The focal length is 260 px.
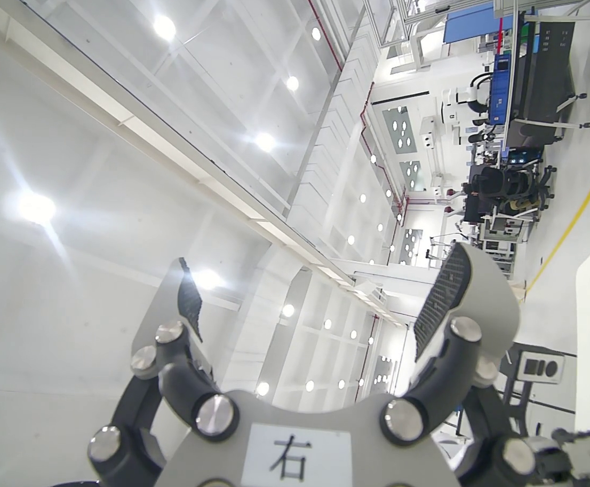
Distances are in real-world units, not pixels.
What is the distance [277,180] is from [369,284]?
10.737ft

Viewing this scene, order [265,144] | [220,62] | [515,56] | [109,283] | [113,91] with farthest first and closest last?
[265,144], [220,62], [109,283], [113,91], [515,56]

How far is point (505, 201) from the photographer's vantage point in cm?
377.2

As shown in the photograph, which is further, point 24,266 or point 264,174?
point 264,174

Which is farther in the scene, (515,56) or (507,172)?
(507,172)

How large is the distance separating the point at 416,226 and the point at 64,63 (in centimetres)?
873.5

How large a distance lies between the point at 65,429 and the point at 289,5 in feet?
26.876

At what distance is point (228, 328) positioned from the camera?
4569 millimetres

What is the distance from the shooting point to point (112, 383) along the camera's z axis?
3403 mm

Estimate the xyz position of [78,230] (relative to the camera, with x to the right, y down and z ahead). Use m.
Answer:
(-2.649, -0.167, 3.001)

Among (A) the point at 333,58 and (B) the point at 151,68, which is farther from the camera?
(A) the point at 333,58

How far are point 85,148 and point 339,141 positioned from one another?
471.6 centimetres

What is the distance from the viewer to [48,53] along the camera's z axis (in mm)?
2125

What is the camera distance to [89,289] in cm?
314.9

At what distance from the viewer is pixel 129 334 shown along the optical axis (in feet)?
11.561

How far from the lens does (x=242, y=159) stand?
461.9cm

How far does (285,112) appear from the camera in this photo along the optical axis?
5284mm

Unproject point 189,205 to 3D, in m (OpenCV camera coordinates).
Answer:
(-1.633, -0.619, 3.959)

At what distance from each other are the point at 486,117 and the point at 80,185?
5362 mm

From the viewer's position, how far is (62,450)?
3.184 meters

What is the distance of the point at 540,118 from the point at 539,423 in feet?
9.026

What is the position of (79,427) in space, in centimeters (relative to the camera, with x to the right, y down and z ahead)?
(-304.8, 260.4, 331.1)

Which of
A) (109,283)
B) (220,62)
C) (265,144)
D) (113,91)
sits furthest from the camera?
(265,144)
